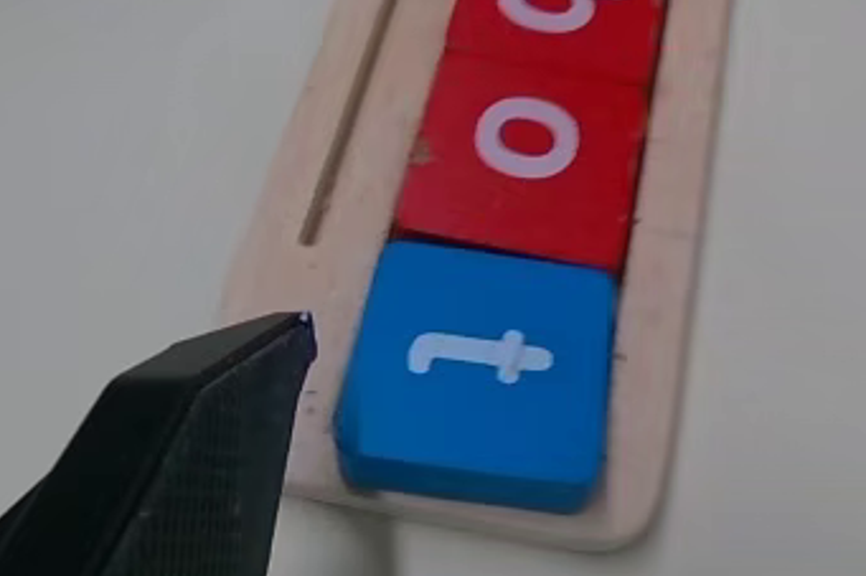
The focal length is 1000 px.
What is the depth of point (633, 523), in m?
0.126
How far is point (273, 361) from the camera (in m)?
0.091
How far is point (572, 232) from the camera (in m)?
0.135
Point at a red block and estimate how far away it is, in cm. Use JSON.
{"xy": [524, 166], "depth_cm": 13.9}
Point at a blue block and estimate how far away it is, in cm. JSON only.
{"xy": [478, 374], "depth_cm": 12.4}
